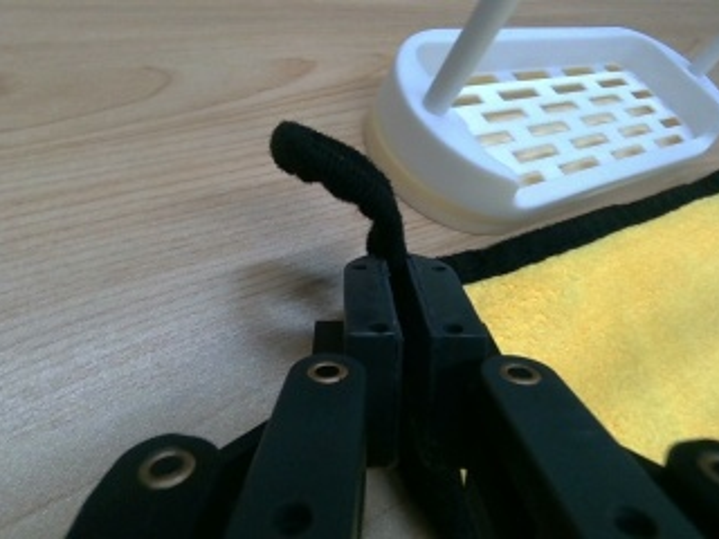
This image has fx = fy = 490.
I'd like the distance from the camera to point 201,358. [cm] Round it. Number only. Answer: 10
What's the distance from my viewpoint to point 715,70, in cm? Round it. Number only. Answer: 30
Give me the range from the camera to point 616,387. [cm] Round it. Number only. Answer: 14
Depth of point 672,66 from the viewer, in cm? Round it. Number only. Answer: 22
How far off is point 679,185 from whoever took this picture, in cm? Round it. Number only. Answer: 21
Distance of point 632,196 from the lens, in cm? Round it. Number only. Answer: 19
